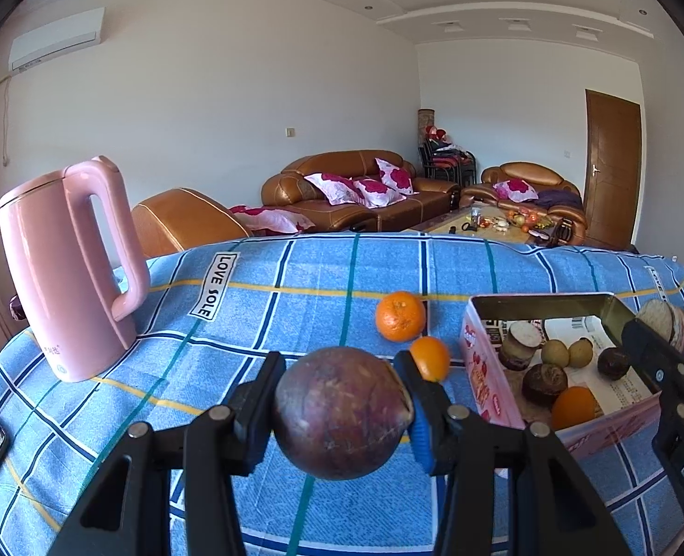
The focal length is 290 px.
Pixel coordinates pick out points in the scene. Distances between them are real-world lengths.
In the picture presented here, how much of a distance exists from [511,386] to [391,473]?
12.3cm

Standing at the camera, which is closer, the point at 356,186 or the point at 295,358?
the point at 295,358

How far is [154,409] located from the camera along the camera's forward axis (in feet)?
0.580

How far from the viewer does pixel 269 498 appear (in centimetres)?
12.6

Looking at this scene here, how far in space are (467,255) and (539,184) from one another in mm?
3639

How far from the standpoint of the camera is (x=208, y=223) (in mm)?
962

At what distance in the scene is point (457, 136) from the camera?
368.1 cm

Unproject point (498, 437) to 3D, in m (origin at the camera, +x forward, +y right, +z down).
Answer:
(0.067, 0.048, 0.048)

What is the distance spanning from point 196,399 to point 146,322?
0.166 meters

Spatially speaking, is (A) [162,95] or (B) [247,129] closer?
(A) [162,95]

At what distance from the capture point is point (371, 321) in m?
0.277

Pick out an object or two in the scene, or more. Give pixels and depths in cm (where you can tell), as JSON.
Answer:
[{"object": "orange", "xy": [575, 405]}, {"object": "box", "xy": [479, 377], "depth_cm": 18.2}, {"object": "pink kettle", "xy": [68, 266]}, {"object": "round dark purple fruit", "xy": [340, 412], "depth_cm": 7.8}]

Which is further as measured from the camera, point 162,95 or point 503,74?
point 503,74

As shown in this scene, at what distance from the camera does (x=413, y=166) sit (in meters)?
3.552

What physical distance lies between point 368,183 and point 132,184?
6.596 ft

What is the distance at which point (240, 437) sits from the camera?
0.071 m

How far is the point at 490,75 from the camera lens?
2.931 meters

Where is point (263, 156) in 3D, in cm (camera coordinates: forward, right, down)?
(233.8, -70.8, -109.8)
